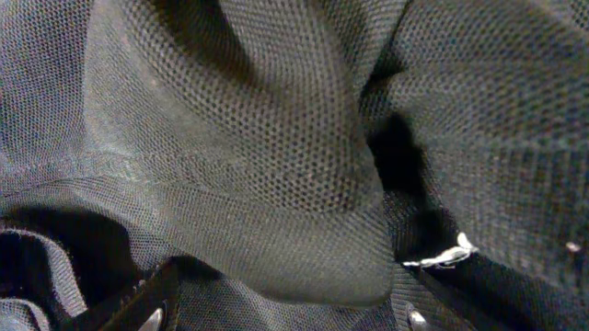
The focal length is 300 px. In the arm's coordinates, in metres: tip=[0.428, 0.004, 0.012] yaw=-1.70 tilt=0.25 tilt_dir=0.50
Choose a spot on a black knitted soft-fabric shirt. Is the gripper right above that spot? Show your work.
Black knitted soft-fabric shirt: at (277, 142)
Where the gripper would land: (290, 274)
Gap right in the picture ~ 0.001 m
Gap up in the picture ~ 0.047 m
Picture right, in the arm's axes = (cos(yaw), sin(yaw)) = (cos(-1.70), sin(-1.70)) = (-0.129, -0.992)
Picture up, in the arm's axes = (-sin(yaw), cos(yaw)) = (0.992, -0.129)
Move = gap right * picture right + gap up * picture up = 0.001 * (-0.129, -0.992) + 0.047 * (0.992, -0.129) = (0.046, -0.007) m
Goal = tip + move = (0.428, 0.004) + (0.046, -0.007) = (0.474, -0.003) m
Length of the move = sqrt(0.046**2 + (-0.007)**2) = 0.047 m
Lined up (within 0.02 m)? 0.047 >= 0.02, so no
